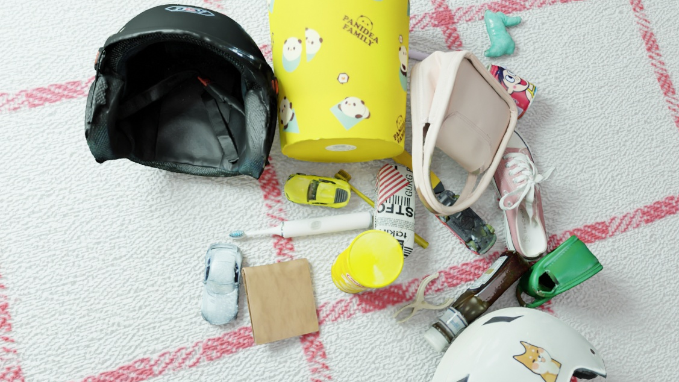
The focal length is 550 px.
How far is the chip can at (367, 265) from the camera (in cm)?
77.3
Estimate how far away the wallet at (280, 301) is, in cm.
82.7
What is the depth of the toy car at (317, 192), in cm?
86.9
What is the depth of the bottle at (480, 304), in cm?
86.4
